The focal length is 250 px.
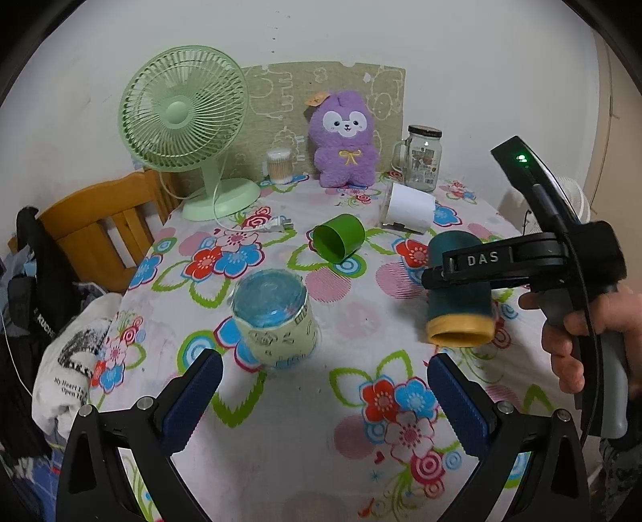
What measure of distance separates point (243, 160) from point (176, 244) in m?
0.28

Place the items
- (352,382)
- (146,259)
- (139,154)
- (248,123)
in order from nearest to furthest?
(352,382) < (139,154) < (146,259) < (248,123)

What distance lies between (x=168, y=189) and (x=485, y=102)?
0.88 meters

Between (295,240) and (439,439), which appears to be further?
(295,240)

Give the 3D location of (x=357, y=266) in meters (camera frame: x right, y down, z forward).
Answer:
(0.044, -0.017, 0.312)

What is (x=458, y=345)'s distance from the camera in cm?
21.2

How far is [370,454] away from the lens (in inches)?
6.02

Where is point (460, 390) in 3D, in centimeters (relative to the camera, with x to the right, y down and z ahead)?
(5.3, 4.2, 7.7)

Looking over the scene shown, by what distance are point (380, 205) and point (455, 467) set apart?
41.6cm

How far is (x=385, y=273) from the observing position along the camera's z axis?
0.30 meters

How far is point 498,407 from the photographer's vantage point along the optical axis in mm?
63

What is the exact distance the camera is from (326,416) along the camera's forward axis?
0.587 feet

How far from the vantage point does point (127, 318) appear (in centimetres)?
25.2

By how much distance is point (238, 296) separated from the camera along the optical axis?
0.19 metres

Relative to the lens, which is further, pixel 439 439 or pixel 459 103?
pixel 459 103

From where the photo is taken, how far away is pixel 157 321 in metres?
0.25

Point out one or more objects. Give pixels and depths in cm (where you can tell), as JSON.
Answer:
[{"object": "inverted glass cup", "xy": [277, 317]}, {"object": "teal cup", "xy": [458, 289], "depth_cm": 19.2}, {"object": "flowered desk", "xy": [321, 401], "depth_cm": 18.9}]

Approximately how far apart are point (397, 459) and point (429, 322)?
12.1cm
